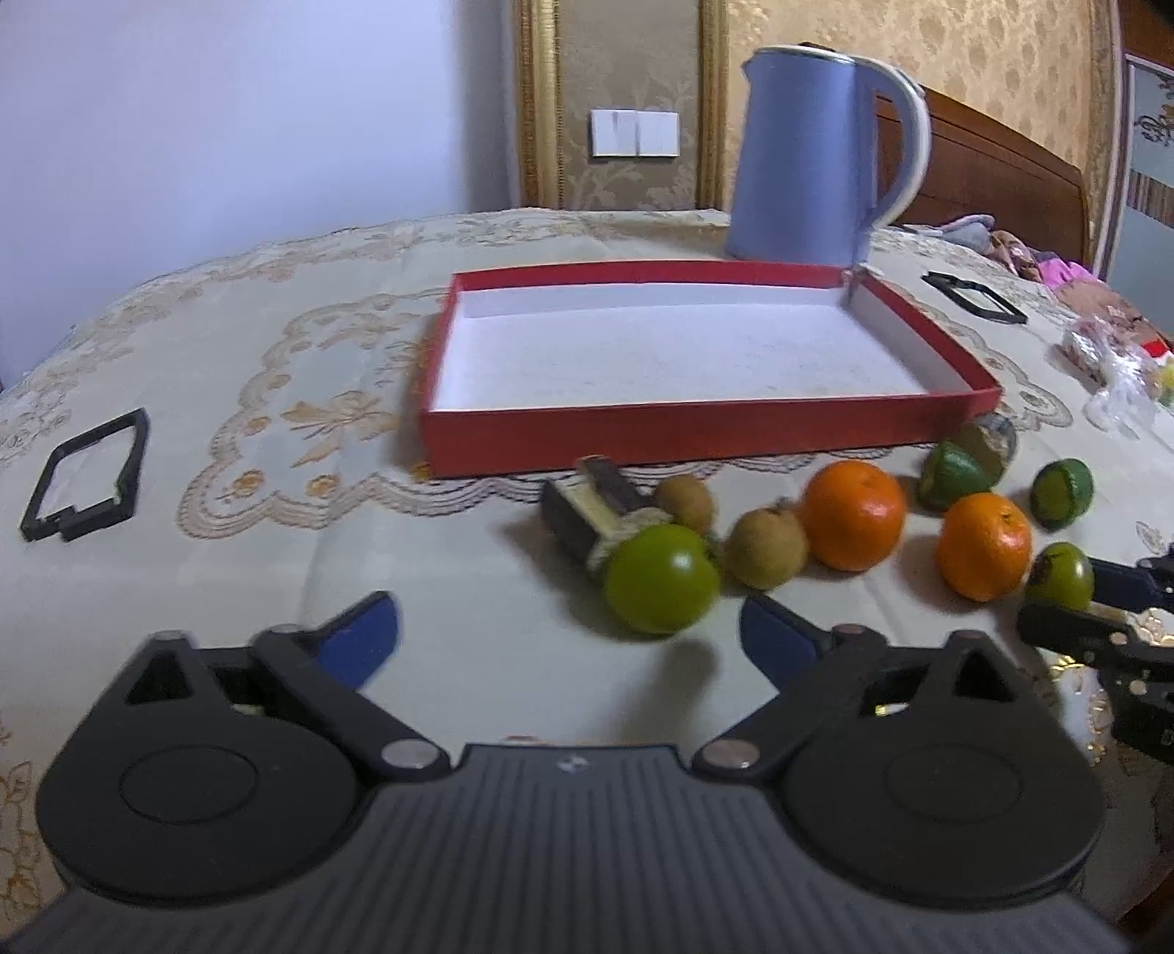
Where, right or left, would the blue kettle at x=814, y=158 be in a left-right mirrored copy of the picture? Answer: left
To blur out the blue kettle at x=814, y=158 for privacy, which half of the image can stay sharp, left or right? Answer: left
